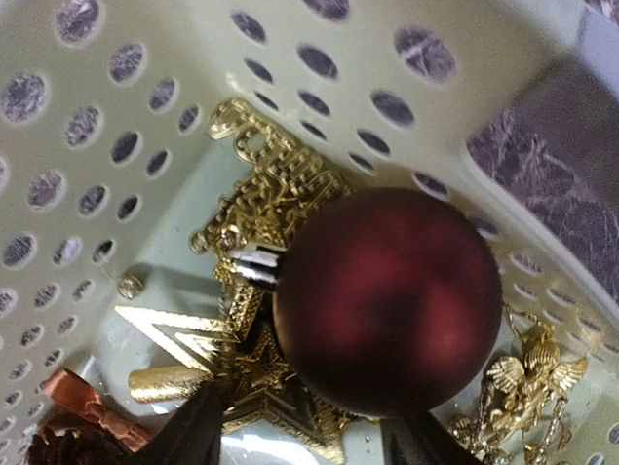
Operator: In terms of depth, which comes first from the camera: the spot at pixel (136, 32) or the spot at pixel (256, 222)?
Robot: The spot at pixel (136, 32) is in front.
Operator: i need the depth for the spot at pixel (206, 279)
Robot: Roughly 10.4 centimetres from the viewpoint.
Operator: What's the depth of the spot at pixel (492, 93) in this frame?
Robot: Close to 3.4 centimetres.
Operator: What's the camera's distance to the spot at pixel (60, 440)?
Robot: Close to 8.6 centimetres.
